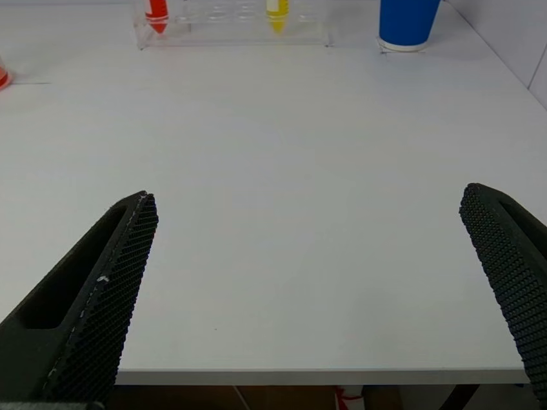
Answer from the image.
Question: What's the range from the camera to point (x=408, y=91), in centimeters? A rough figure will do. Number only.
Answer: 43

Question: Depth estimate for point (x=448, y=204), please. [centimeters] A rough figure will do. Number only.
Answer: 31

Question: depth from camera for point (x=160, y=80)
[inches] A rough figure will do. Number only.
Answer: 18

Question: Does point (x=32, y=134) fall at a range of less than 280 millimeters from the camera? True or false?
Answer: False.

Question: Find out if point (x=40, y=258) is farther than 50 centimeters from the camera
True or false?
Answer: False.

